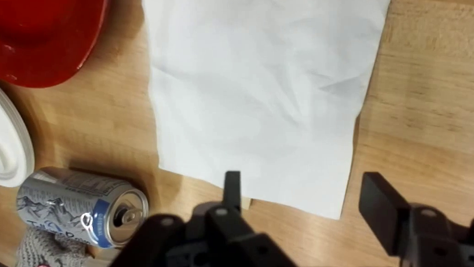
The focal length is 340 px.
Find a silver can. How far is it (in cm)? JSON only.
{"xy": [83, 206], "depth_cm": 29.4}
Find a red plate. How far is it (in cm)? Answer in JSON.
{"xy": [24, 30], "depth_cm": 29.9}
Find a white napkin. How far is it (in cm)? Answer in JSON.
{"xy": [262, 52], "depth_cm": 22.3}
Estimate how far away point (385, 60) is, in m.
0.194
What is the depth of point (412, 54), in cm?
18.8
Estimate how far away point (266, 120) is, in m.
0.244
